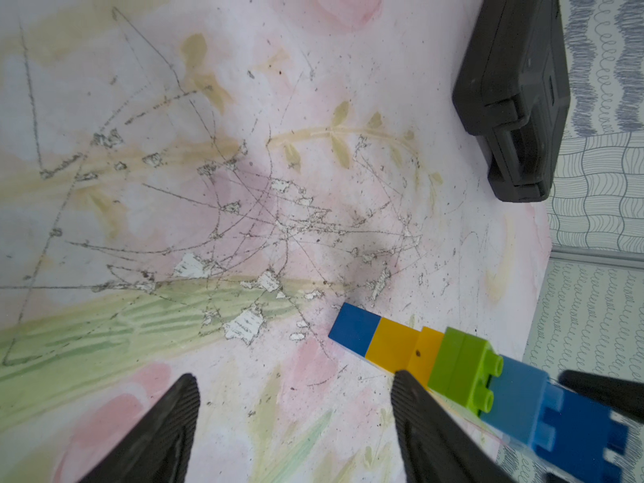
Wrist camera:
range to the green toy block located at <459, 364> ... 5.6 inches.
pixel <410, 146> to pixel <234, 149> dist ... 7.8 inches.
distance to pixel <410, 146> minus distance to pixel <116, 188> ... 6.6 inches.
relative depth pixel <271, 395> wrt pixel <569, 454> ... 2.7 inches.
pixel <234, 149> range from camera ... 6.3 inches.
pixel <232, 296> depth from viewpoint ... 6.6 inches.
3D dist the green toy block located at <459, 364> to pixel <116, 188> ... 7.3 inches.
